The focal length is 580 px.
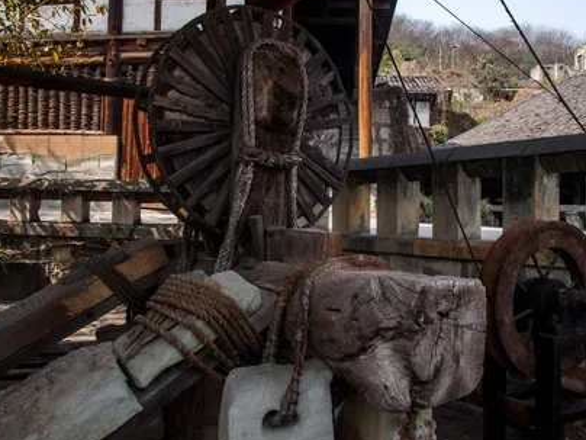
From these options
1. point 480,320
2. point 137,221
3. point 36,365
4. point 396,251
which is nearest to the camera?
point 480,320

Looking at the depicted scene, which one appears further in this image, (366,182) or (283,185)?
(366,182)

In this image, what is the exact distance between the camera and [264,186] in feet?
9.77

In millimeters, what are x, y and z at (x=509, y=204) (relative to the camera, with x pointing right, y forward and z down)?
(1525, 4178, -115)

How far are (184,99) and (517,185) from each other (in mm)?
2432

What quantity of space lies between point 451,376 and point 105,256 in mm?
1848

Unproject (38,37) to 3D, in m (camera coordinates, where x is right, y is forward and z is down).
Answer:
(-4.18, 9.15, -3.00)

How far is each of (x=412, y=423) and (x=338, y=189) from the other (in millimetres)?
1889

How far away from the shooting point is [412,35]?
52.6 metres

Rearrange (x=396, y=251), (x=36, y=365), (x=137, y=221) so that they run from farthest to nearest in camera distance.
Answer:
(x=137, y=221) > (x=396, y=251) > (x=36, y=365)

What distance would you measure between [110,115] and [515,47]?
45173 mm

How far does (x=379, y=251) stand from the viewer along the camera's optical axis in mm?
5213

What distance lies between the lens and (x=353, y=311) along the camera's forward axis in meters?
1.80

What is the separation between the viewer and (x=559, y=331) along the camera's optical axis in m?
2.94

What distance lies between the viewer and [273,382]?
1933 millimetres

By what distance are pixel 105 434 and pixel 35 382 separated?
15.6 inches

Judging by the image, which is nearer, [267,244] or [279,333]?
[279,333]

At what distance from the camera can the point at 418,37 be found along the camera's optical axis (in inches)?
2051

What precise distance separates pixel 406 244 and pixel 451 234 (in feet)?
1.40

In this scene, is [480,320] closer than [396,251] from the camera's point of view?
Yes

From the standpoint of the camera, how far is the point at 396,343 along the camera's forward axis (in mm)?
1768

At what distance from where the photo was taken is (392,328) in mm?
1758

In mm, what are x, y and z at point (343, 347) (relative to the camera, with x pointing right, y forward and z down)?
(155, 1840, 401)
